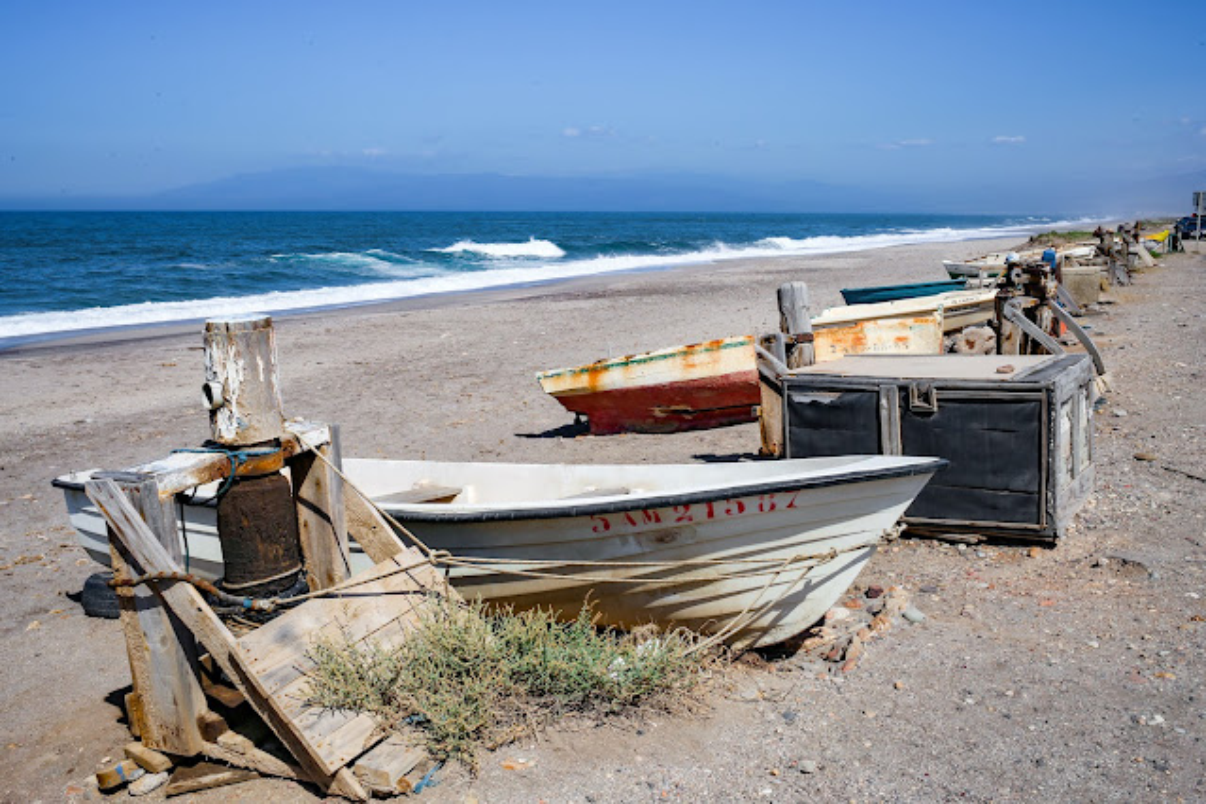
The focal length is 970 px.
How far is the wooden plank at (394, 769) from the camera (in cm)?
399.8
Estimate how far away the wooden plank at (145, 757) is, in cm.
425.0
